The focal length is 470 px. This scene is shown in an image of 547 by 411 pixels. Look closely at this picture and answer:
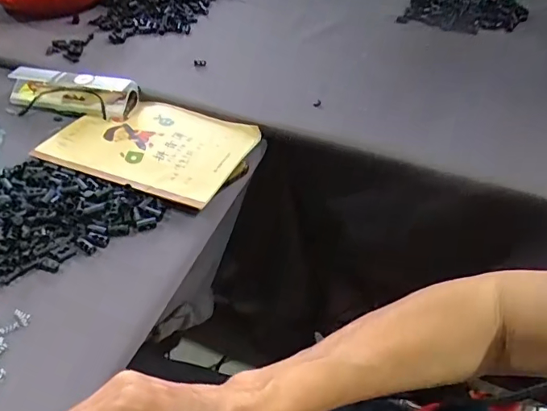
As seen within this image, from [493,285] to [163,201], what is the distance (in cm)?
29.8

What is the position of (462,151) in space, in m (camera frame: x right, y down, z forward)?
(0.451, -0.130, 1.114)

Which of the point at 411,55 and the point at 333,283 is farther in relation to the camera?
the point at 411,55

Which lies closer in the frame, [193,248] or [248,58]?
[193,248]

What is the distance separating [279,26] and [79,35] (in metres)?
0.332

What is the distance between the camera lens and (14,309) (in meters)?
0.372

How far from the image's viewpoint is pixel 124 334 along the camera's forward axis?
0.376 meters

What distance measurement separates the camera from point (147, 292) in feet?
1.321

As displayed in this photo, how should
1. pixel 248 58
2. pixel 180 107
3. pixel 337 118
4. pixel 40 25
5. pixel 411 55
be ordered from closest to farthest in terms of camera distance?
pixel 180 107 → pixel 40 25 → pixel 411 55 → pixel 248 58 → pixel 337 118

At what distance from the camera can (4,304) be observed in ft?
1.231

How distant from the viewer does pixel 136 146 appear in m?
0.508

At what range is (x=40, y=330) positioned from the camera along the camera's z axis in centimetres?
36.4

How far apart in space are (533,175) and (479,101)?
324mm

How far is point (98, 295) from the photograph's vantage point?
39.3 centimetres

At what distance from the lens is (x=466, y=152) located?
3.639 feet

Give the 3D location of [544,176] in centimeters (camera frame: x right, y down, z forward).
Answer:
(68.7, -7.3, 119.0)

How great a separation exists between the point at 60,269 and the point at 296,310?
19.27 inches

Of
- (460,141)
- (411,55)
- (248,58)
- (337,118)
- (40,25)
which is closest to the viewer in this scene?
(40,25)

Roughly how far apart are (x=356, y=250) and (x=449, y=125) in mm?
565

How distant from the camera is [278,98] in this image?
1098 millimetres

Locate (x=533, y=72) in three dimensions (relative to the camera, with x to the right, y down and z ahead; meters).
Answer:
(0.549, -0.280, 0.983)

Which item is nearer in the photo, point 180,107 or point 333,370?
point 333,370

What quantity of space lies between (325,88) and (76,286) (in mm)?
797
